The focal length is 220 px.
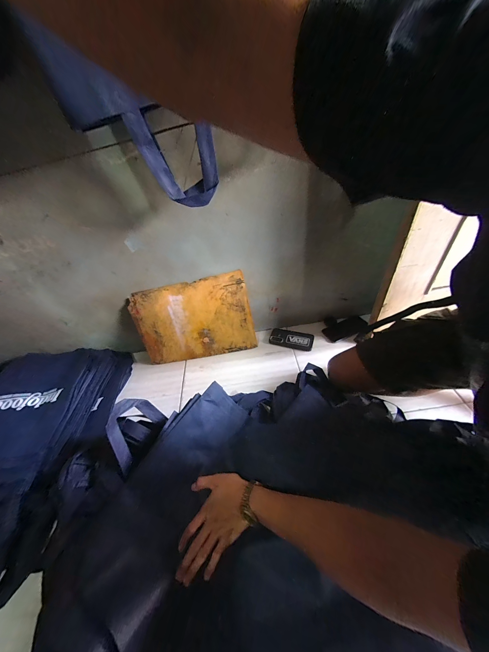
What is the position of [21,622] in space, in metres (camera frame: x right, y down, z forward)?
(-0.440, 0.584, 0.439)

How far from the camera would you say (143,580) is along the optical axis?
36.6 centimetres

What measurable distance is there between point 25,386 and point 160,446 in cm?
60.4

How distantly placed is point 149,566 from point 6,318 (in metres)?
0.847

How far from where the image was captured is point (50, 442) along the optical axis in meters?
0.552

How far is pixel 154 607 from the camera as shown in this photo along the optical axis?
0.342 meters

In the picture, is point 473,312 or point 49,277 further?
point 49,277

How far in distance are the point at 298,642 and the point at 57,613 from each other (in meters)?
0.354

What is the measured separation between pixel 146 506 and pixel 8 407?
605 mm

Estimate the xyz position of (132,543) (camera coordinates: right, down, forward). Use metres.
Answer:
(-0.202, 0.392, 0.401)

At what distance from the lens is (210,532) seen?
1.342 feet

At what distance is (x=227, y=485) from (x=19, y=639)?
1.570 feet

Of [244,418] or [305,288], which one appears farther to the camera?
[305,288]

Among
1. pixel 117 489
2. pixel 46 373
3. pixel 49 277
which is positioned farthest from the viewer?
pixel 46 373

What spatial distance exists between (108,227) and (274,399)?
0.634 m

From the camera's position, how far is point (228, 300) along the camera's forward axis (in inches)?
29.54

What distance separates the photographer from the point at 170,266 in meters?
0.679

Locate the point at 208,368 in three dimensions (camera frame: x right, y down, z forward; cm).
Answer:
(-12.8, 15.3, 80.1)

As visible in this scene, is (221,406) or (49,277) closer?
(221,406)

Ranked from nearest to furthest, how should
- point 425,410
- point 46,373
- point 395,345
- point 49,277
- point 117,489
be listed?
point 117,489
point 395,345
point 425,410
point 49,277
point 46,373

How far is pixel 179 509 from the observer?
0.436m

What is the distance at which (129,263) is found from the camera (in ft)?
2.166

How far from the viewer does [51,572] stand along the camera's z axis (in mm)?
370
